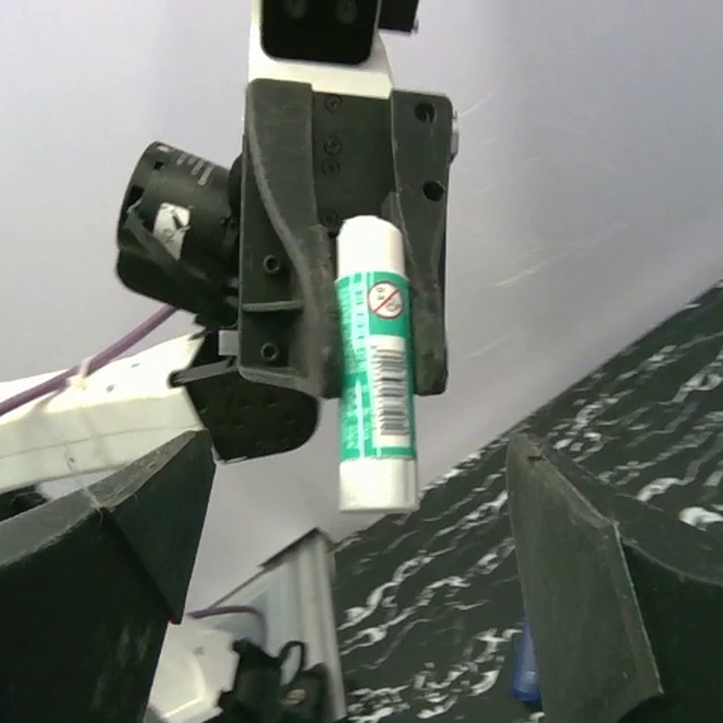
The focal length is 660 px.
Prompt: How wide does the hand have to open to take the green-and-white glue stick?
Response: About 0.7 inches.

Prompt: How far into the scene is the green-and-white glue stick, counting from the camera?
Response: It's roughly 6.3 inches from the lens.

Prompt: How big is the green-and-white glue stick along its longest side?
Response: I'd guess 3.0 inches.

